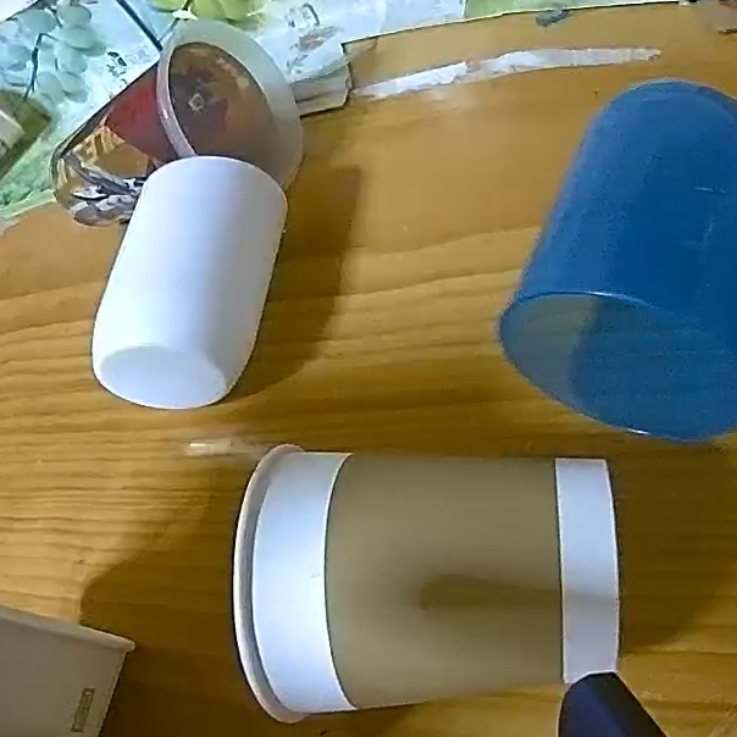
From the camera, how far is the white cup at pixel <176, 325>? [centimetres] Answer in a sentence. In this image, the depth of the white cup at pixel <176, 325> is roughly 25.8 cm.
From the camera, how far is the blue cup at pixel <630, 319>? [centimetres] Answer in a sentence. In this image, the depth of the blue cup at pixel <630, 319> is roughly 16.3 cm.
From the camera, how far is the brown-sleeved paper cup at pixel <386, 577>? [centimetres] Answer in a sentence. In this image, the depth of the brown-sleeved paper cup at pixel <386, 577> is roughly 15.9 cm.
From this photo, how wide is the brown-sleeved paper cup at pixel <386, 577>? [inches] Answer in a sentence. The real width of the brown-sleeved paper cup at pixel <386, 577> is roughly 2.2 in.
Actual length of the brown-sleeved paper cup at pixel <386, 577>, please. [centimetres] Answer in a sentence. Lengthwise, the brown-sleeved paper cup at pixel <386, 577> comes in at around 8.3 cm.
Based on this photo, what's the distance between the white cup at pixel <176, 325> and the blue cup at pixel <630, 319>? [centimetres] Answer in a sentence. A straight line from the white cup at pixel <176, 325> to the blue cup at pixel <630, 319> would be 15.2 cm long.
